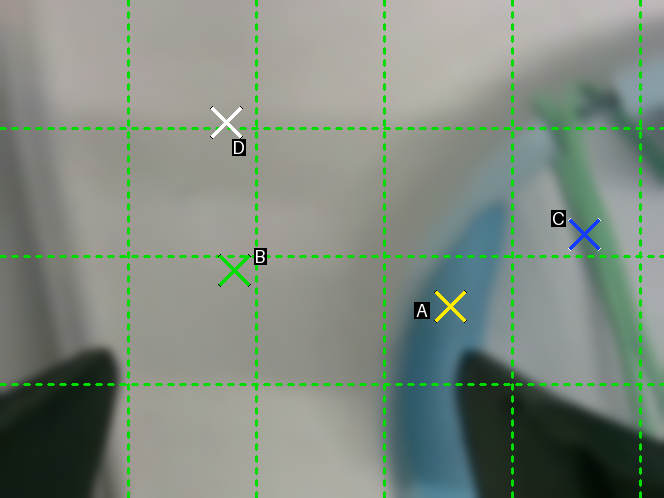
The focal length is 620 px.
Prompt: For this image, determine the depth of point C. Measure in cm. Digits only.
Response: 19.2

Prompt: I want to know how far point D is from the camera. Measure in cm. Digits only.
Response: 21.5

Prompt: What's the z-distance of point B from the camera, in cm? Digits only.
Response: 23.4

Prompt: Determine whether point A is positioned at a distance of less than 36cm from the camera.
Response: yes

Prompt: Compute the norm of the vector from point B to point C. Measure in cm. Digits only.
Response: 12.3

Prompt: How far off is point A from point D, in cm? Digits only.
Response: 9.9

